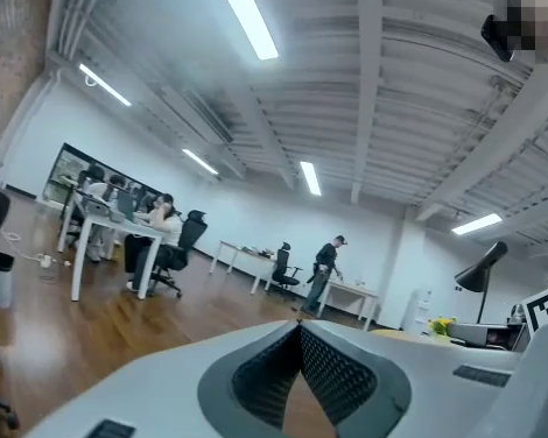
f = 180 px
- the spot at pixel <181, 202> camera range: 552.1 cm.
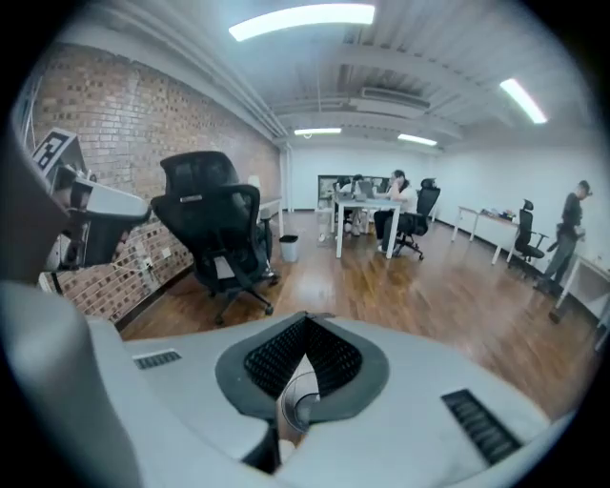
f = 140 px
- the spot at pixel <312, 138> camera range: 391.5 cm.
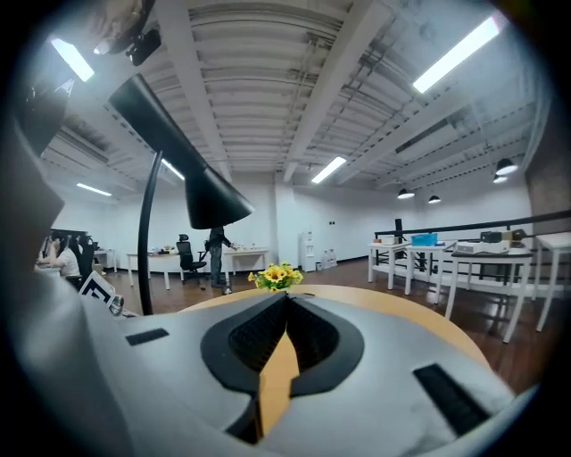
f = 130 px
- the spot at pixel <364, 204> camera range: 454.0 cm.
